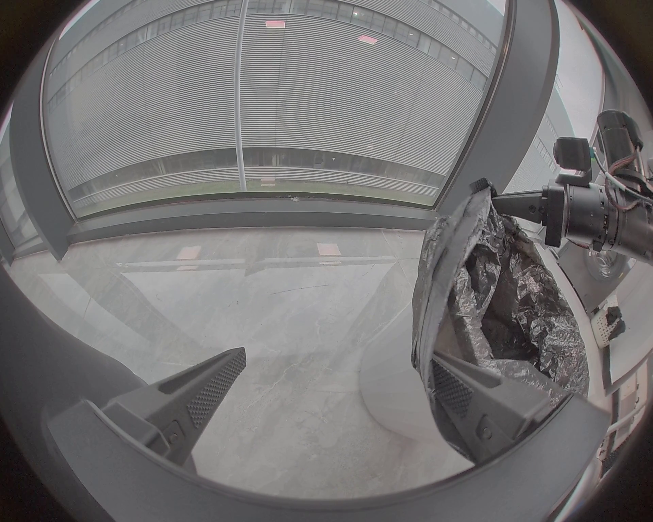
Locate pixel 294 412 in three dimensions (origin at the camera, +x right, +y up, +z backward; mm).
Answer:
(-44, -210, -200)

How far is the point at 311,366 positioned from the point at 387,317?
0.173 metres

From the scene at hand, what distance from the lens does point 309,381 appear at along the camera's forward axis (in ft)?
0.761

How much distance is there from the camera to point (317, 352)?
0.863 feet

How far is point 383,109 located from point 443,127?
20.2cm

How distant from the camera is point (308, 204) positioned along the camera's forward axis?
0.449 metres

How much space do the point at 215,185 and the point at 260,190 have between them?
126 mm

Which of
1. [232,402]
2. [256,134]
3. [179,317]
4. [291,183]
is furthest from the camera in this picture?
[291,183]

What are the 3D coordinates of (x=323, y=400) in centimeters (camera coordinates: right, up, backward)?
(-0.4, -20.0, -21.7)

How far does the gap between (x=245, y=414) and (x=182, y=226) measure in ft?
1.435

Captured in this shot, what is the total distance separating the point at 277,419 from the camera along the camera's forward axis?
189mm

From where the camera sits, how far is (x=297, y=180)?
44.6 centimetres

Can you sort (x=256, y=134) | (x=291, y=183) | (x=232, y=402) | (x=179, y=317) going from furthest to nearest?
(x=291, y=183) → (x=256, y=134) → (x=179, y=317) → (x=232, y=402)

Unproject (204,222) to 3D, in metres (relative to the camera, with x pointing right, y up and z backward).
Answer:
(-0.303, 0.100, -0.379)

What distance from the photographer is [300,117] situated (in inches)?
12.96

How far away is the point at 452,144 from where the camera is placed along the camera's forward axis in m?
0.410

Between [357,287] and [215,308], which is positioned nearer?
[215,308]

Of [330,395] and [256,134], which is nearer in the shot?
[330,395]

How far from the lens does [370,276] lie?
0.387m

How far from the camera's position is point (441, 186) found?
1.693ft

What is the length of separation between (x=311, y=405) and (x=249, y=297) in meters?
0.208

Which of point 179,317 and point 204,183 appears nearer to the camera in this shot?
point 179,317

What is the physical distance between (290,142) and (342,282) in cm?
35.2
